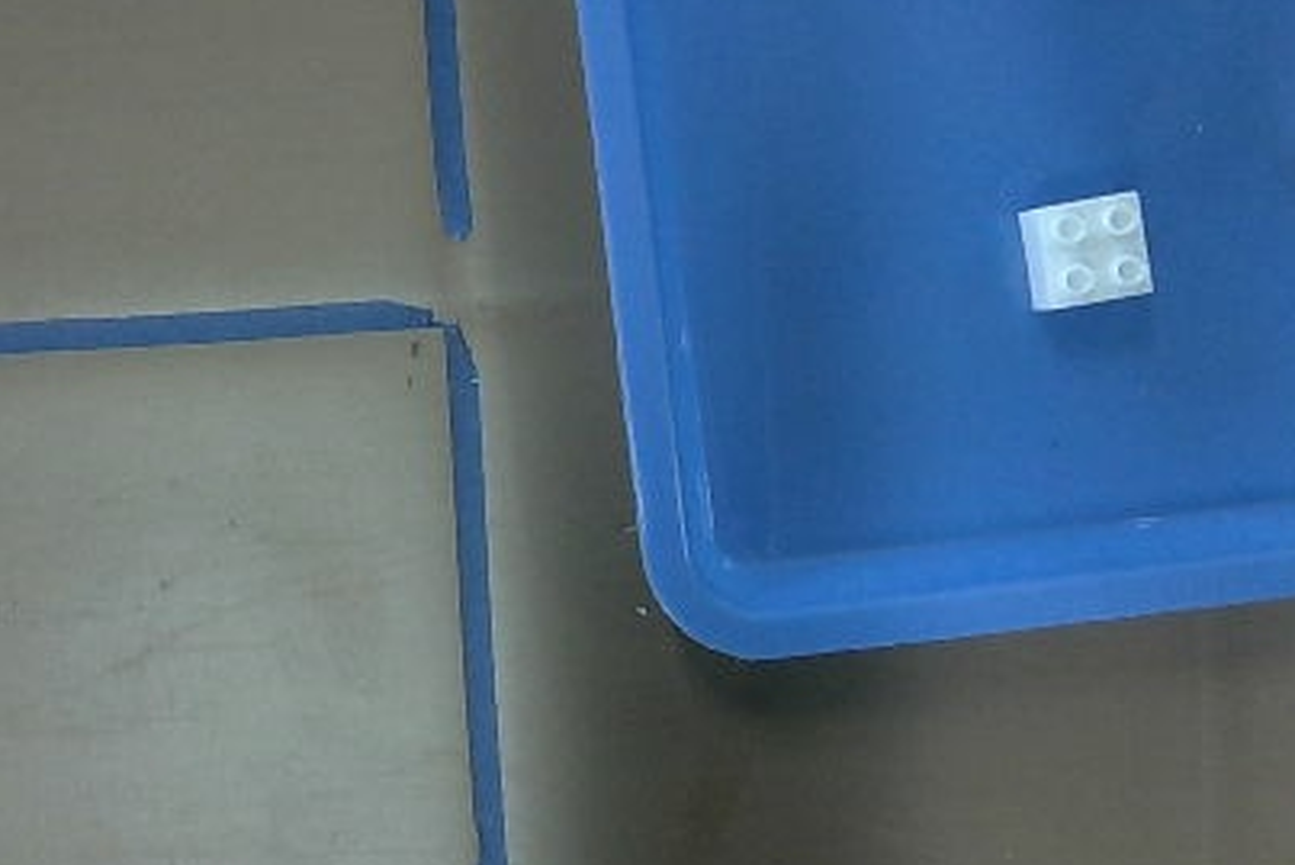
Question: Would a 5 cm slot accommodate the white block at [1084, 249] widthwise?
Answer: Yes.

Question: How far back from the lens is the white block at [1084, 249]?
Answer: 18.2 in.

